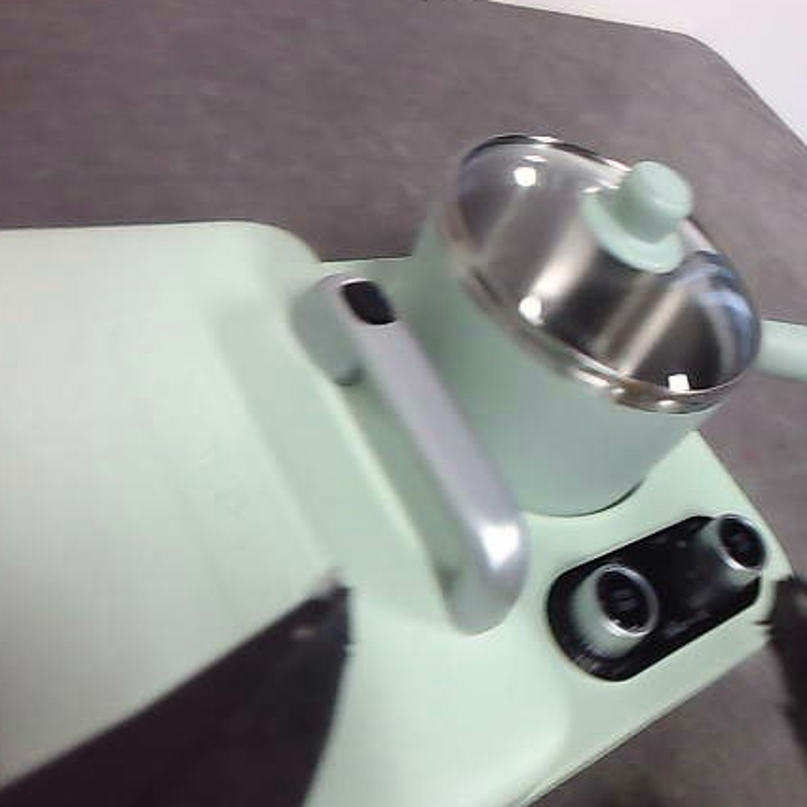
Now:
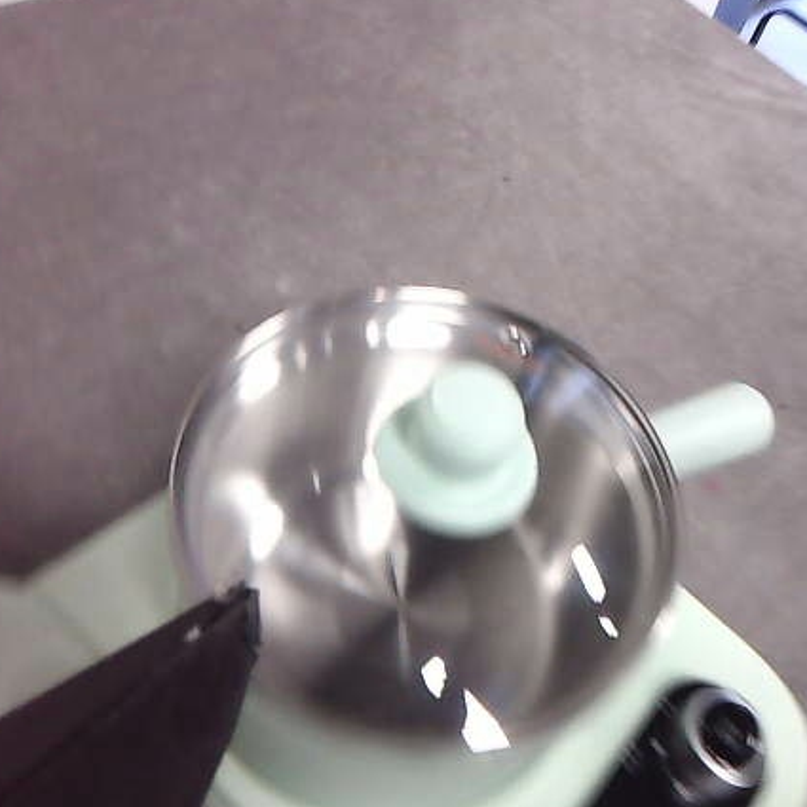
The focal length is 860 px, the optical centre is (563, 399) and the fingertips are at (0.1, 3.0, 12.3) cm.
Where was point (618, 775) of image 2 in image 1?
[649, 541]
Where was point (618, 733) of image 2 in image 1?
[654, 520]
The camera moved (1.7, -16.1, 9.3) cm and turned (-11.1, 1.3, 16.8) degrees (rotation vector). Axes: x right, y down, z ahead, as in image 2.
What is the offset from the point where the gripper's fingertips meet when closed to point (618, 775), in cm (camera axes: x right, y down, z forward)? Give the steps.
Match in image 1: (649, 541)
Lens distortion: small
With the camera's turn undone = (649, 541) rotated by (11.1, -1.3, -16.8) degrees = (642, 348)
Parallax in y = 348 - 775 = -427 px
Pixels from centre = 348 - 399 = -51 px
Depth = (focal length × move down - pixels from centre × move ahead) / parallax = (860 × (-16.1) - (-51) × 9.3) / (-427) = (-13846 - (-474.3)) / (-427) = -13371.7 / (-427) = 31.3 cm
Right of the camera = (x - centre x) × depth / focal length = (618 - 563) × 31.3 / 860 = 2.0 cm
Down from the camera = (y - centre y) × depth / focal length = (775 - 399) × 31.3 / 860 = 13.7 cm
Offset = (right, down, depth) - fingertips = (2.0, 13.7, 31.3) - (0.1, 3.0, 12.3) = (1.9, 10.7, 19.0) cm
Between the fingers? no
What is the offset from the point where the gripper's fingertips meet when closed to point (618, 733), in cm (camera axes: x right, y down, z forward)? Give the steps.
Match in image 1: (654, 520)
Lens distortion: small
With the camera's turn undone = (654, 520) rotated by (11.1, -1.3, -16.8) degrees = (641, 326)
Parallax in y = 326 - 733 = -407 px
Pixels from centre = 326 - 399 = -73 px
Depth = (focal length × move down - pixels from centre × move ahead) / parallax = (860 × (-16.1) - (-73) × 9.3) / (-407) = (-13846 - (-678.9)) / (-407) = -13167.1 / (-407) = 32.4 cm
Right of the camera = (x - centre x) × depth / focal length = (618 - 563) × 32.4 / 860 = 2.1 cm
Down from the camera = (y - centre y) × depth / focal length = (733 - 399) × 32.4 / 860 = 12.6 cm
Offset = (right, down, depth) - fingertips = (2.1, 12.6, 32.4) - (0.1, 3.0, 12.3) = (2.0, 9.6, 20.1) cm
Between the fingers? no
